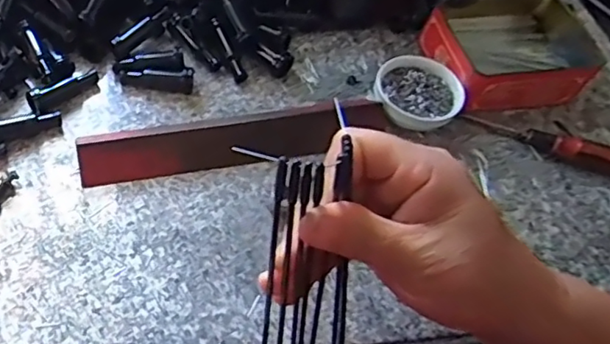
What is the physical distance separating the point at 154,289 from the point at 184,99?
0.603 feet

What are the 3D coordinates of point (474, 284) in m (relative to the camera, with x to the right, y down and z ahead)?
(0.065, 0.046, 0.263)

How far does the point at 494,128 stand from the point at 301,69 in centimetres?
17.8

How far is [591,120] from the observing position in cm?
60.1

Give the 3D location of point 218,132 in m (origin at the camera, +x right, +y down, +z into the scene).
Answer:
(-0.075, -0.033, 0.479)

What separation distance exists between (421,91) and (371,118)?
0.052 m

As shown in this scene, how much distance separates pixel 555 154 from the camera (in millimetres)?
555

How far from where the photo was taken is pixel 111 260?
411 millimetres

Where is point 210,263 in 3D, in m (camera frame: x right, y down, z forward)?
(-0.073, 0.069, 0.430)

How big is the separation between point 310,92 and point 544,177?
0.206m

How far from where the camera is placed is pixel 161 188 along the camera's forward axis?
0.454 metres

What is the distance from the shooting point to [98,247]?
16.29 inches

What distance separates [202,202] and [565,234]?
0.946 ft

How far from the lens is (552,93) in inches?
22.85

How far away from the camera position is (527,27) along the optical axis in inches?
25.20

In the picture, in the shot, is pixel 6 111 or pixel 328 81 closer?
pixel 6 111

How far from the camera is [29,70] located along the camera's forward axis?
48.2 centimetres

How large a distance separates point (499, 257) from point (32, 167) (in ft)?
1.145

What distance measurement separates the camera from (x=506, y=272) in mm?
267
